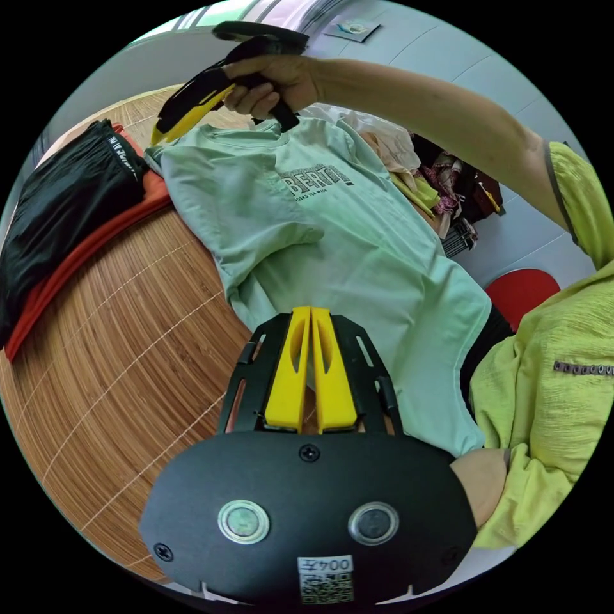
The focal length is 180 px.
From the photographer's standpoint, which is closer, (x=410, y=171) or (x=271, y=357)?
(x=271, y=357)

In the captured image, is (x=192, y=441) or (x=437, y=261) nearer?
(x=192, y=441)

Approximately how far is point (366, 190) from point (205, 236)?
0.31 m

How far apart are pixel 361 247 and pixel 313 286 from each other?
102mm

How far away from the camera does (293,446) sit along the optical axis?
0.05m

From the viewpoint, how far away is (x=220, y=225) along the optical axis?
143 mm

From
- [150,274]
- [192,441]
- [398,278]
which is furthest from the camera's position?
[398,278]

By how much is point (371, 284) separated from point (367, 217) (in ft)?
0.43

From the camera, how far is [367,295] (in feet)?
0.65

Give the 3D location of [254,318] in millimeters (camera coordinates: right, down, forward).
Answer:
(-43, 4, 141)

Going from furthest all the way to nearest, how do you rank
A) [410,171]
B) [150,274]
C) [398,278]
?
[410,171] → [398,278] → [150,274]

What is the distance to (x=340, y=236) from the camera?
213 millimetres

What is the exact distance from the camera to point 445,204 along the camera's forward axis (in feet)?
1.83

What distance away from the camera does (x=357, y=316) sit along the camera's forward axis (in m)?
0.18

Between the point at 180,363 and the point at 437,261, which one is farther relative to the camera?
the point at 437,261

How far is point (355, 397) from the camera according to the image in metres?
0.07

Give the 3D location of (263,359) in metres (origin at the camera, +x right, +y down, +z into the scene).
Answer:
(-0.021, 0.021, 0.082)

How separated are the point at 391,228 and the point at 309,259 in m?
0.20

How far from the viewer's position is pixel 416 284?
25.2cm

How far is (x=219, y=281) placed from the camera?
143mm

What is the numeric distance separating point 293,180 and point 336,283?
17.1 centimetres

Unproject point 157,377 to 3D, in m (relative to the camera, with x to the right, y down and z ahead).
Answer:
(-0.110, 0.046, 0.099)
